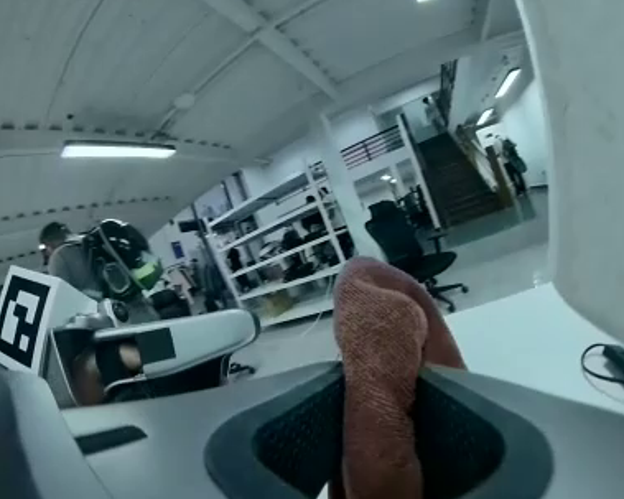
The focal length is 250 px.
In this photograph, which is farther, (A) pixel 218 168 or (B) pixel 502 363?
(A) pixel 218 168

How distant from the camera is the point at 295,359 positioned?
245.3cm

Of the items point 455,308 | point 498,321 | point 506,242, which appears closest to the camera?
point 498,321

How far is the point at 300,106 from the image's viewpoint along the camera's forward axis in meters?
3.24

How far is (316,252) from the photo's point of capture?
11.434 ft

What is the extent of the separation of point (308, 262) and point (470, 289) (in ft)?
7.07

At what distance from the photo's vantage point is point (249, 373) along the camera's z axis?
2.55 m

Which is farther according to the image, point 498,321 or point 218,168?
point 218,168

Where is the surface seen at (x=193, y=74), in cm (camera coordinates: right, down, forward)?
(-121.9, -161.9, 209.5)

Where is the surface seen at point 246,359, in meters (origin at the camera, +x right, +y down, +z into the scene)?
(-0.846, 1.338, 3.008)

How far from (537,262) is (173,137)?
446.3 cm

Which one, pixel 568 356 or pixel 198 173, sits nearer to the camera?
pixel 568 356

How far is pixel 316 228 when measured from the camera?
3.29 m

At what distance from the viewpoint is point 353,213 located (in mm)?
3141

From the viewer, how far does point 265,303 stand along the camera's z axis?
148.13 inches

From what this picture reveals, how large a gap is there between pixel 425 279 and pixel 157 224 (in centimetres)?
491.7

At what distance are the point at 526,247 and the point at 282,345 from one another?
10.413 feet

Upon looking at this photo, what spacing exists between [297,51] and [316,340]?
3003 mm

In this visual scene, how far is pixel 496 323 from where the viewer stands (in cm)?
36.3

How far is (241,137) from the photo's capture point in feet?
12.06

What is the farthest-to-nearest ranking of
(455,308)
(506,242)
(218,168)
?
(218,168)
(506,242)
(455,308)

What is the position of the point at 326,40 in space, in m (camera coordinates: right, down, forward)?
(0.031, -2.111, 2.100)

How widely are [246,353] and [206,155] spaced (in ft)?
9.11
